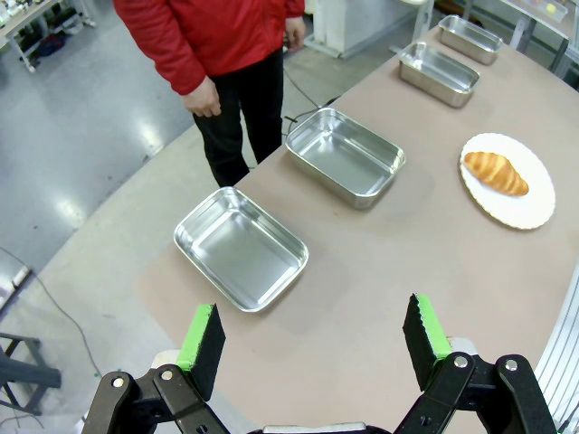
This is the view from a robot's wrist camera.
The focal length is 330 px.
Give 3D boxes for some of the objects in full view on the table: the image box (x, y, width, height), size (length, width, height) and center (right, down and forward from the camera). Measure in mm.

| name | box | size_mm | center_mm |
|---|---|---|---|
| rectangular metal tray | [174, 187, 134, 125] | [175, 131, 50] | [-76, 46, 489] |
| rectangular metal tray | [286, 108, 119, 101] | [187, 145, 57] | [90, -102, 555] |

